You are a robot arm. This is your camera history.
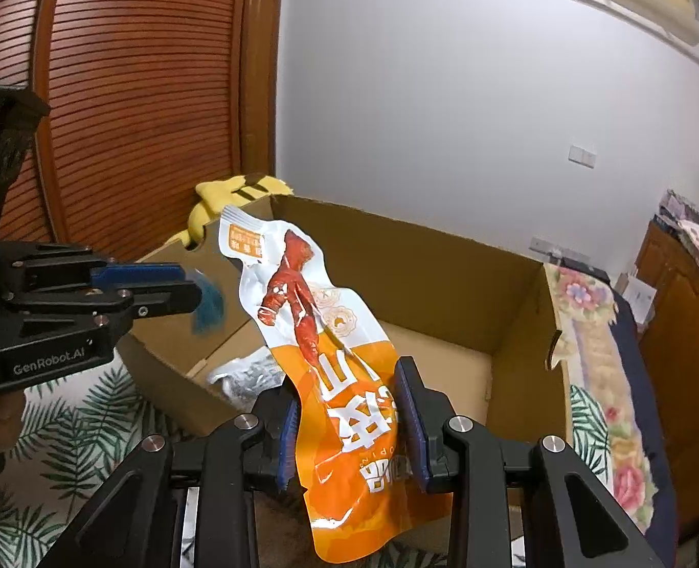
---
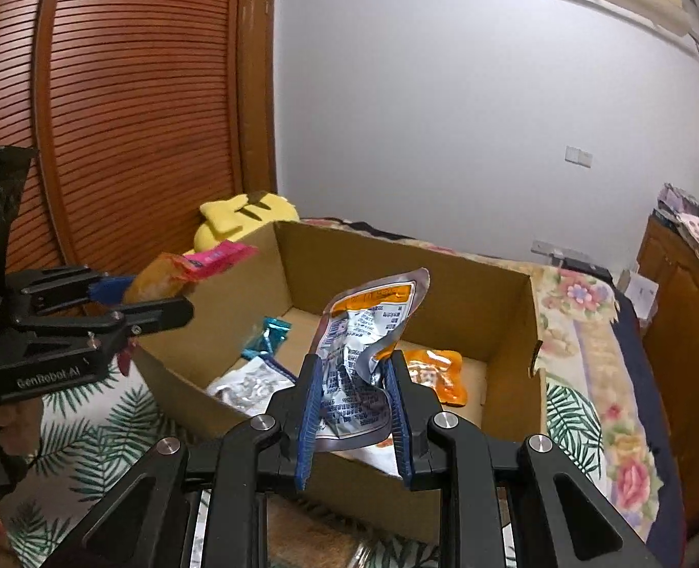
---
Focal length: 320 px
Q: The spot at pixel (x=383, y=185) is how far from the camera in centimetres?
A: ~192.5 cm
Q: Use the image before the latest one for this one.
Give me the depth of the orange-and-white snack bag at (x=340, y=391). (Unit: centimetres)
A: ~10.5 cm
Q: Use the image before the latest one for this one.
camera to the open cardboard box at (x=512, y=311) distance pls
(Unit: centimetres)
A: ~28.7 cm
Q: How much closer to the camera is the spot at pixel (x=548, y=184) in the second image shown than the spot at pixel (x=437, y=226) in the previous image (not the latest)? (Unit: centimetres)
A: 42.1 cm
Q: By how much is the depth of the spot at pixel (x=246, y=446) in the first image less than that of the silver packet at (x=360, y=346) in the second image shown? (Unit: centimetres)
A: 5.8 cm
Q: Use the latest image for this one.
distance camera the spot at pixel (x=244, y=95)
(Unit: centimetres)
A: ~97.1 cm
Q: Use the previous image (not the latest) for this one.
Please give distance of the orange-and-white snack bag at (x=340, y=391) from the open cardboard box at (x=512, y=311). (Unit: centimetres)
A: ~24.7 cm
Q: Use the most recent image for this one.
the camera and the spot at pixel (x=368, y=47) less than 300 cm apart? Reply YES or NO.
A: YES
